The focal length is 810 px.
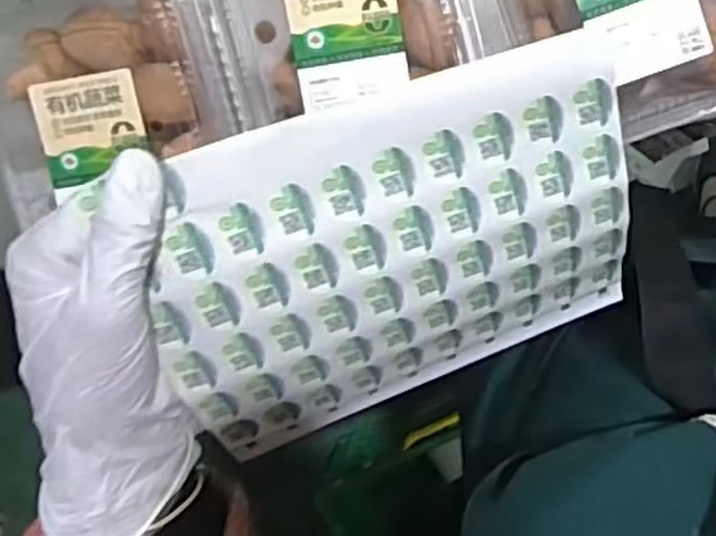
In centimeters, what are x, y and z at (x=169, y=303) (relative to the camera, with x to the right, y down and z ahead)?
(-7.4, 1.4, 33.1)

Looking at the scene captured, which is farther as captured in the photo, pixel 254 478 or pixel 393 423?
pixel 393 423

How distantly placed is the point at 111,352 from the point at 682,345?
266mm

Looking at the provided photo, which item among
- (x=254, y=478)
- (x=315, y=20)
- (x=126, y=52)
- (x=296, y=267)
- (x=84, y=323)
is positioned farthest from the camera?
(x=254, y=478)

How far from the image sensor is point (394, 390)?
0.412m

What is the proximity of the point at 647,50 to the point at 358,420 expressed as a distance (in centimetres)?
90.2

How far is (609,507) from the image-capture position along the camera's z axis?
0.278 metres

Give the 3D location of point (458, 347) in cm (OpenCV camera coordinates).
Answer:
(5.0, 3.9, 40.3)

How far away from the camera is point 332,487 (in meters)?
1.180

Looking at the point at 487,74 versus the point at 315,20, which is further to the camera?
the point at 315,20

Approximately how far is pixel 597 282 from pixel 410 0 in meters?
0.173

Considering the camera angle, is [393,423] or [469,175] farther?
[393,423]

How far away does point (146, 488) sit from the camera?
1.124 feet

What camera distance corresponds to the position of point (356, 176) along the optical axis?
0.318 m

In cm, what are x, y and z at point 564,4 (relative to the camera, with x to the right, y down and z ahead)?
(10.4, -13.3, 39.6)

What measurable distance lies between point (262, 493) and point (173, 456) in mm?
803

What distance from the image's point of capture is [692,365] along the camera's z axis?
0.386 meters

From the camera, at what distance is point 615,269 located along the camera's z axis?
39.4 cm

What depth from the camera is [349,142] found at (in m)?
0.312

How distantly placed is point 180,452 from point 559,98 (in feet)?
0.712

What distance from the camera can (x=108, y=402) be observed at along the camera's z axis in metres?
0.312

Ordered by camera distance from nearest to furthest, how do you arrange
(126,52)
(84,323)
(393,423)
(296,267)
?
1. (84,323)
2. (296,267)
3. (126,52)
4. (393,423)
